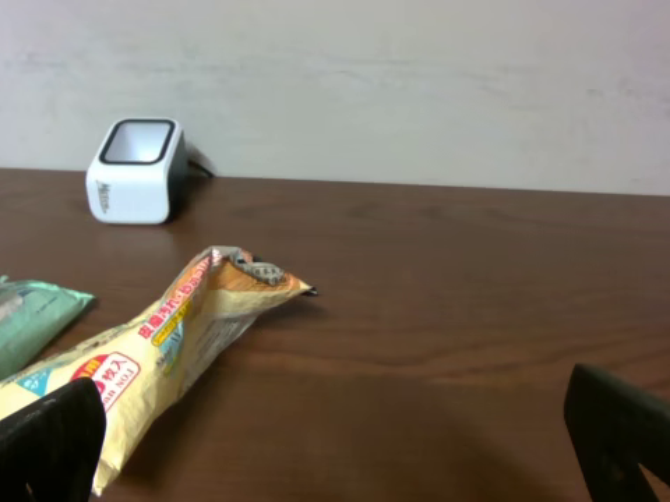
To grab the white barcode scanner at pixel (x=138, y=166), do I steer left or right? left
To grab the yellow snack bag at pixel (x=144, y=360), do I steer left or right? left
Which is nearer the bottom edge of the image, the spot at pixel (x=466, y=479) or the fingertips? The spot at pixel (x=466, y=479).
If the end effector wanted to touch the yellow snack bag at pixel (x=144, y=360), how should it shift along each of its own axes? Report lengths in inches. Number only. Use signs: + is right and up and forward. [-3.7, -3.1, 4.6]
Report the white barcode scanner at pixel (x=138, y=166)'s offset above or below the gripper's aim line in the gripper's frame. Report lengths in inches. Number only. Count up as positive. -1.9
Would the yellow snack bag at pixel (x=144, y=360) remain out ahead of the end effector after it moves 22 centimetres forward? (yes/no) No.
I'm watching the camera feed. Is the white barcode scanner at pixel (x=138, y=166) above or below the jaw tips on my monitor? Above.
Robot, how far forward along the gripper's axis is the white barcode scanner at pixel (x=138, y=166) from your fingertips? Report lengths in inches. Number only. 15.6
